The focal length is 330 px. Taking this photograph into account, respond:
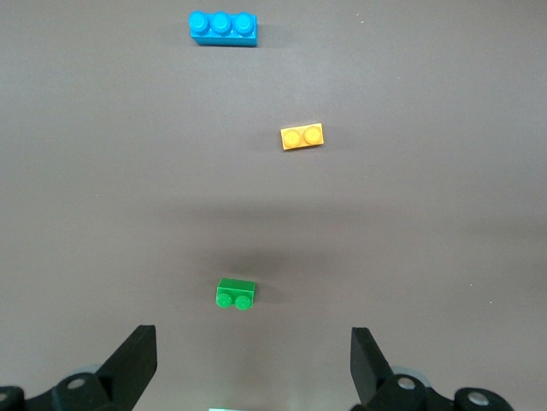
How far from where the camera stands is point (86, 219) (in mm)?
552

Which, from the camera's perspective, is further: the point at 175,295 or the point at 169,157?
the point at 175,295

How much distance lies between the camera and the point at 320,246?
56.2cm

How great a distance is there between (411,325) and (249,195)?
37.3 cm

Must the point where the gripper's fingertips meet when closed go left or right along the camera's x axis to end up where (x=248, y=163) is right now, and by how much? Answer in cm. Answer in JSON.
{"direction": "left", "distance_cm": 3.4}

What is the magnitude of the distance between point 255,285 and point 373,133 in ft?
1.039

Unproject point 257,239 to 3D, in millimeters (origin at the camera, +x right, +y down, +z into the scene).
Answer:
(-31, 51, 559)

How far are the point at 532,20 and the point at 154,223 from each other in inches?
25.67

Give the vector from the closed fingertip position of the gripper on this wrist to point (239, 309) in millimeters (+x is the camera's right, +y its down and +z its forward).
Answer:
(-49, 100, 371)

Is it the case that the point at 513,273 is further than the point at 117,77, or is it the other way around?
the point at 513,273

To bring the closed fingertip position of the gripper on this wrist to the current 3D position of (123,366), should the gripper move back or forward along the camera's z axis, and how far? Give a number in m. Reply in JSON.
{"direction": "back", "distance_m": 0.042}

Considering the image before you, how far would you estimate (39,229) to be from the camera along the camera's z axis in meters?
0.556

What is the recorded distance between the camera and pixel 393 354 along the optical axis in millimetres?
607

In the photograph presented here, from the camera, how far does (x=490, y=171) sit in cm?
53.5

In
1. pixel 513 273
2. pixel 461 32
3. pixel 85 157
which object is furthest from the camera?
pixel 513 273

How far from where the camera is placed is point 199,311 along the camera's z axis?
1.933ft

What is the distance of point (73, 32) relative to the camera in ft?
1.603

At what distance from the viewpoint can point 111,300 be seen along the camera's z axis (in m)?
0.585

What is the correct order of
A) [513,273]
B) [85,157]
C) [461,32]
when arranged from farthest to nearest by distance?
[513,273]
[85,157]
[461,32]

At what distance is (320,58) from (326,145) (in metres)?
0.130

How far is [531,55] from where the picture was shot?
49.3cm

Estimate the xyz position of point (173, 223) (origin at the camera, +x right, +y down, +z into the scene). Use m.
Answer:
(-0.172, 0.023, 0.552)

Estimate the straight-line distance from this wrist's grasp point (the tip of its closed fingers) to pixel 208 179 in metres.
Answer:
0.402

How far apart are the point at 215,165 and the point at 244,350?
340 millimetres

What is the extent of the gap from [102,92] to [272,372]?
0.565m

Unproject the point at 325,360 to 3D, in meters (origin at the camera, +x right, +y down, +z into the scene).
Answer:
(0.091, 0.279, 0.612)

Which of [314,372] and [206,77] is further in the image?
[314,372]
